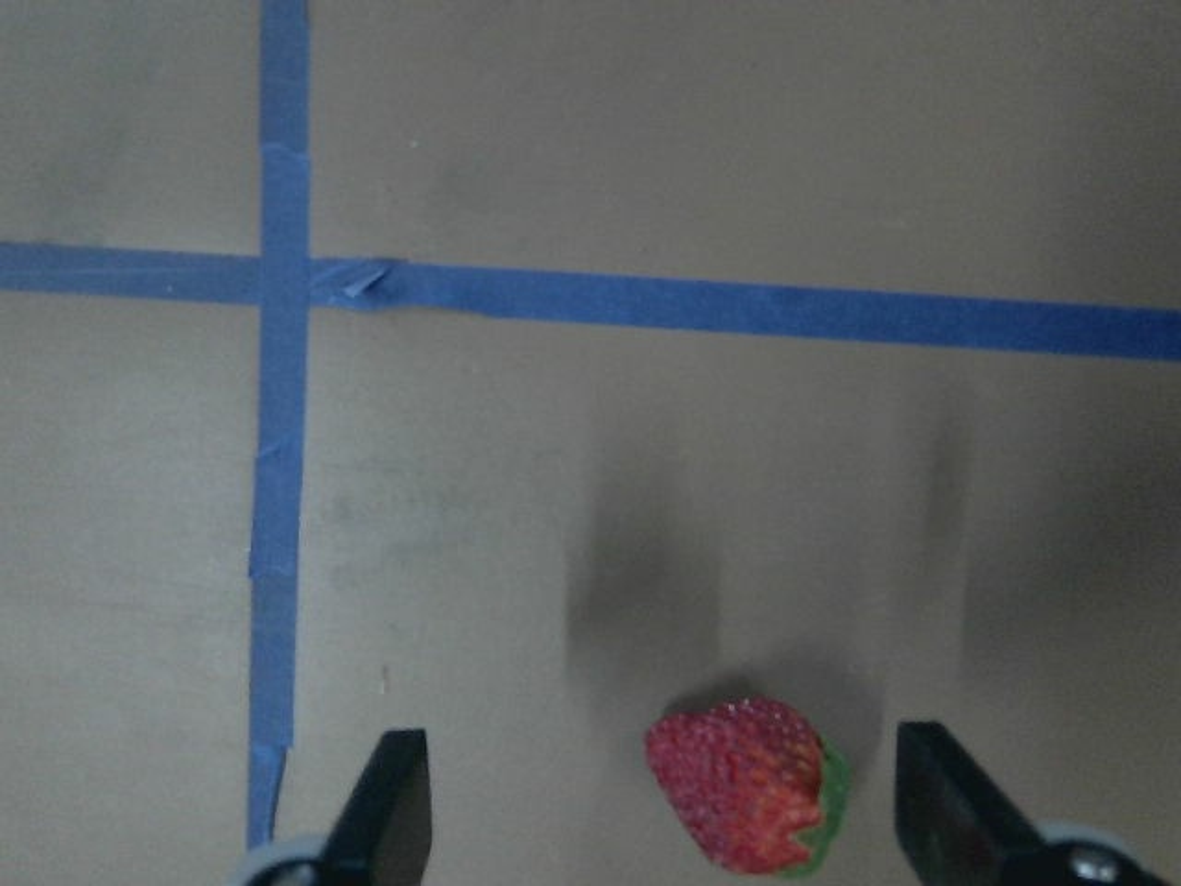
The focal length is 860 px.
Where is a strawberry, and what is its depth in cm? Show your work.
Location: (757, 785)
Endpoints: (687, 830), (818, 737)
Size in the image = sqrt((818 - 687)^2 + (830 - 737)^2) = 161 px
Real size: about 3.1 cm
Depth = focal length * real size / size in the image = 860 * 3.1 / 161 = 16.6 cm
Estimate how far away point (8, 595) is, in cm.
19.0
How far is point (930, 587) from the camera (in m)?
0.178
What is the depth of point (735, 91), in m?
0.167
